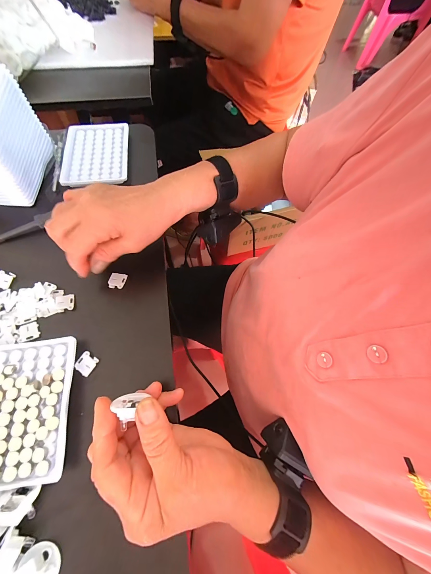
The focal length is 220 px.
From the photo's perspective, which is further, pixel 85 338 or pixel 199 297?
pixel 199 297

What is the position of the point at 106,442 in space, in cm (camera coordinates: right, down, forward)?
(-8.2, 11.9, 17.0)

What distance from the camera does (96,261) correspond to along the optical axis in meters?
0.254

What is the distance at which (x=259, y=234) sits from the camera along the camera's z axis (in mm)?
610

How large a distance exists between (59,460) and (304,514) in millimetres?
226

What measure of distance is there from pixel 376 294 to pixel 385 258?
0.027 meters

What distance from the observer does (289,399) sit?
0.218 m

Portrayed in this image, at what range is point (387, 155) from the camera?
0.169 meters

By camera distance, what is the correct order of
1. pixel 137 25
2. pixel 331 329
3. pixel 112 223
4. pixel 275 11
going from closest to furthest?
pixel 331 329
pixel 112 223
pixel 275 11
pixel 137 25

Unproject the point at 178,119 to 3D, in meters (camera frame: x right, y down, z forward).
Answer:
(-0.104, -0.469, 0.628)

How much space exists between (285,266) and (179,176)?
0.511 feet

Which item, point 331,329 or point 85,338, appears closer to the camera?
point 331,329

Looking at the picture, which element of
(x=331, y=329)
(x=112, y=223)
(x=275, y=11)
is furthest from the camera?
(x=275, y=11)

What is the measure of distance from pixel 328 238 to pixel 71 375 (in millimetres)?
292

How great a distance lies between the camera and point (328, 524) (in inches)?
7.98

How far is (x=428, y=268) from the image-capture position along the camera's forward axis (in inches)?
5.73

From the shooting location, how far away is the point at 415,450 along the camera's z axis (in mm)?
143

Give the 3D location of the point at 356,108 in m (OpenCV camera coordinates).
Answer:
(0.130, -0.164, 0.206)

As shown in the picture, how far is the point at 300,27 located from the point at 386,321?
711mm

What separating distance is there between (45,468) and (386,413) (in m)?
0.289

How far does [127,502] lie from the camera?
0.508 ft

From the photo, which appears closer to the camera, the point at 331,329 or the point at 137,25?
the point at 331,329

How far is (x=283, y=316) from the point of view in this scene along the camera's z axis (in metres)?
0.227
